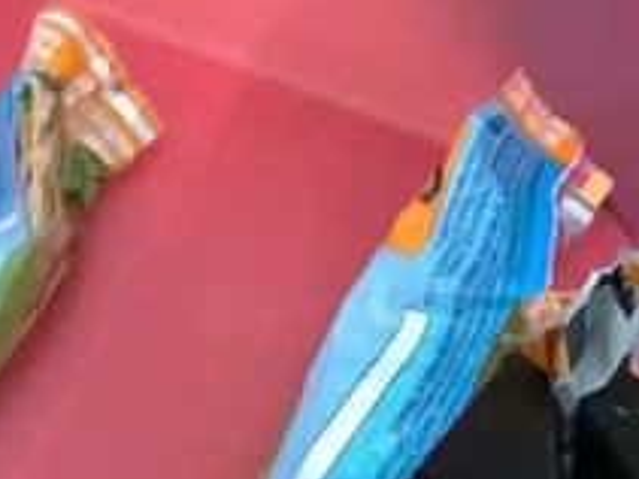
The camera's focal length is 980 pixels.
Comparing the surface at [292, 268] with the surface at [392, 371], the nearer to the camera is the surface at [392, 371].
Comparing the surface at [349, 65] with the surface at [625, 19], the nearer to the camera is the surface at [625, 19].
Looking through the camera, the surface at [473, 156] is about 0.190m away.
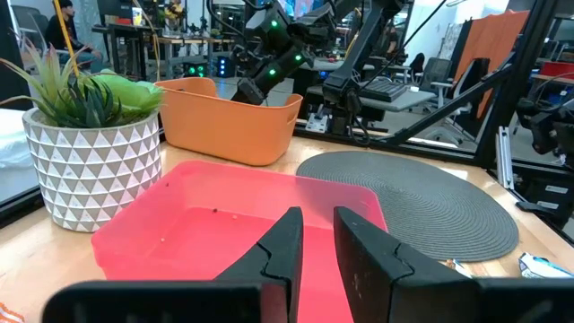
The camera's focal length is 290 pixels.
Comparing the surface at [260, 83] with the surface at [552, 299], the nearer to the camera is the surface at [552, 299].
Comparing the surface at [484, 170] with the surface at [294, 50], the nearer to the camera is the surface at [294, 50].
Looking through the camera, the surface at [449, 36] is about 4.392m away.
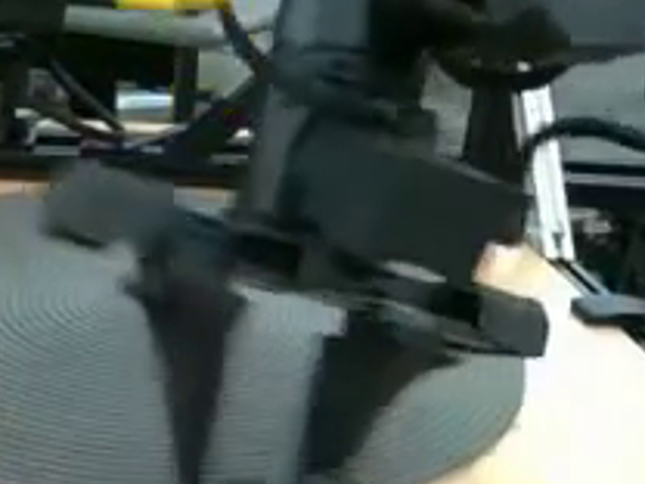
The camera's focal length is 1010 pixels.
Comparing the surface at [417, 432] with the surface at [200, 290], the nearer to the camera is the surface at [200, 290].
Comparing the surface at [277, 426] with the surface at [373, 255], the nearer to the camera is the surface at [373, 255].
Looking through the camera, the surface at [1, 463] is about 0.360m away.
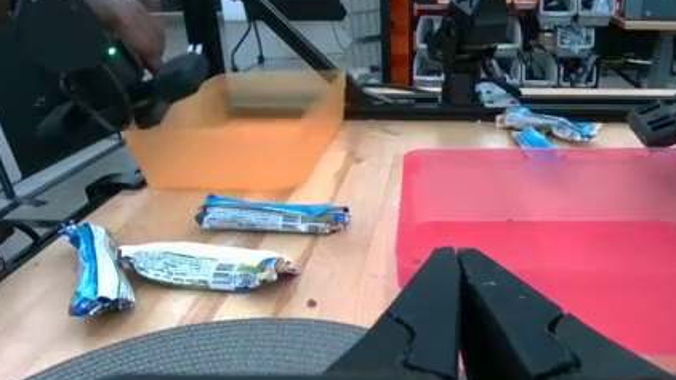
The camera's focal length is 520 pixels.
Comparing the surface at [540, 364] with the surface at [535, 170], the nearer to the camera is the surface at [540, 364].
Looking through the camera, the surface at [298, 215] is about 0.461m away.
